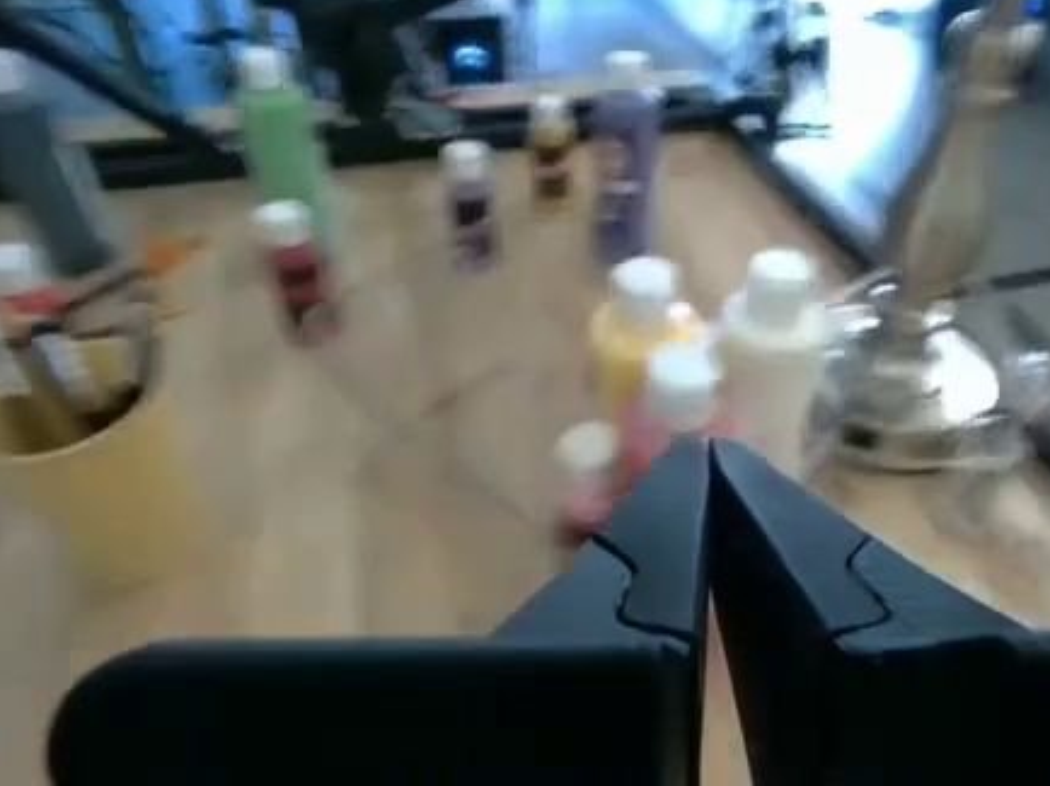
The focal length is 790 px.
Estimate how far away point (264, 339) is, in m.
0.55
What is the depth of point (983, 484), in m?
0.44
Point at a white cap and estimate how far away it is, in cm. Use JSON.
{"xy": [681, 371], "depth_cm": 28.3}
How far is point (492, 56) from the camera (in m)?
1.90
